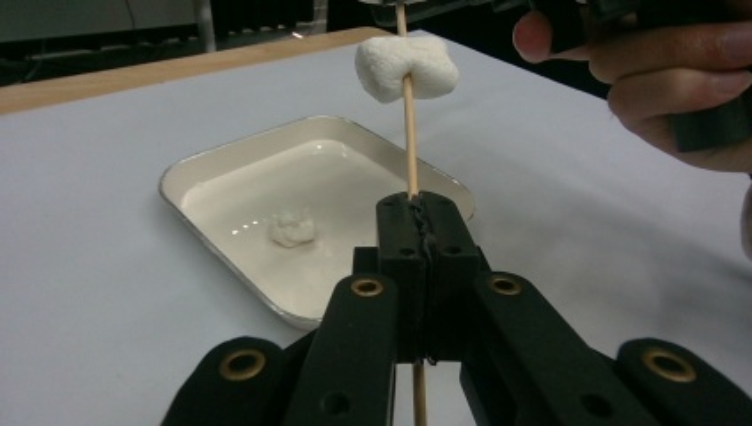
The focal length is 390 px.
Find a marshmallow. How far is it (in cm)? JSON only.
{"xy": [391, 57], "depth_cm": 10.1}
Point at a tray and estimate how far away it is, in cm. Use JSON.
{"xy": [316, 165], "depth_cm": 28.2}
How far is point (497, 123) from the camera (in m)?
0.382
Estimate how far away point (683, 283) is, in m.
0.244
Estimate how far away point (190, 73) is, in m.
0.409
